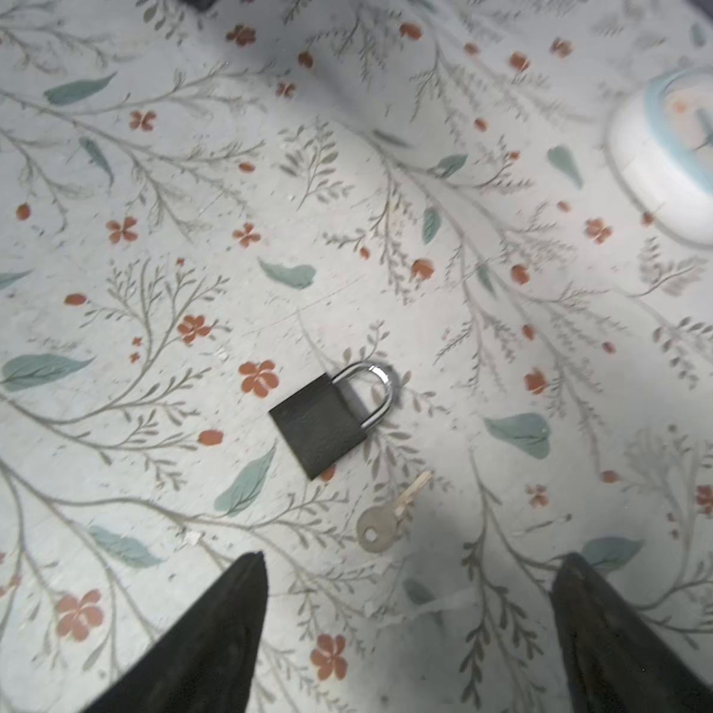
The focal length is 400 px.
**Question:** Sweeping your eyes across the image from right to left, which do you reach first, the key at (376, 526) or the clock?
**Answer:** the clock

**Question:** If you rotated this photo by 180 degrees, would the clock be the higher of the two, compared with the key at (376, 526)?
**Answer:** no

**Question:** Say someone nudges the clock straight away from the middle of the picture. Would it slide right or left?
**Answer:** right

